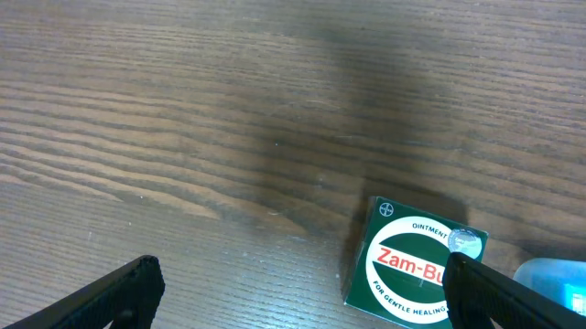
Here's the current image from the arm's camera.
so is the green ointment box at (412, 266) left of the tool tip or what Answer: no
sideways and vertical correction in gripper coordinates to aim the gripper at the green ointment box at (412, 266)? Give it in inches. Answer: 2.5in right and 1.9in down
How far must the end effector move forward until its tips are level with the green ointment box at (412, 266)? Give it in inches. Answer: 2.0in
